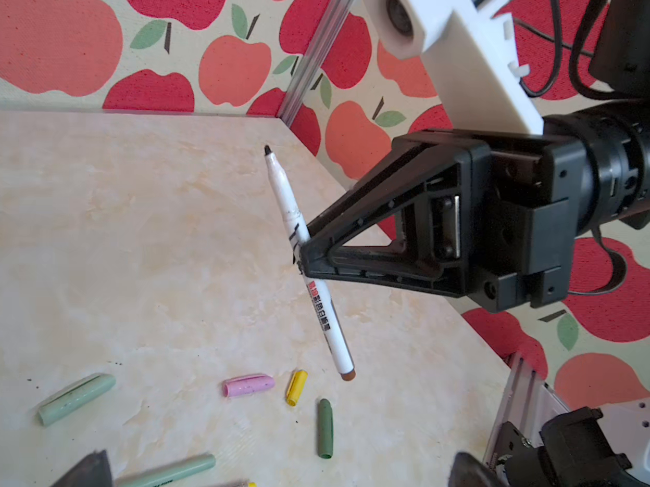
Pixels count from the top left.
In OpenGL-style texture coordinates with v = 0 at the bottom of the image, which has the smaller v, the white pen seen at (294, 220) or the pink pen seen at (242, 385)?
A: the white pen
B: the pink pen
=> B
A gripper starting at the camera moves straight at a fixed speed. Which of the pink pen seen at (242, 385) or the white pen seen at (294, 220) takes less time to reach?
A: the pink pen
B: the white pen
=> B
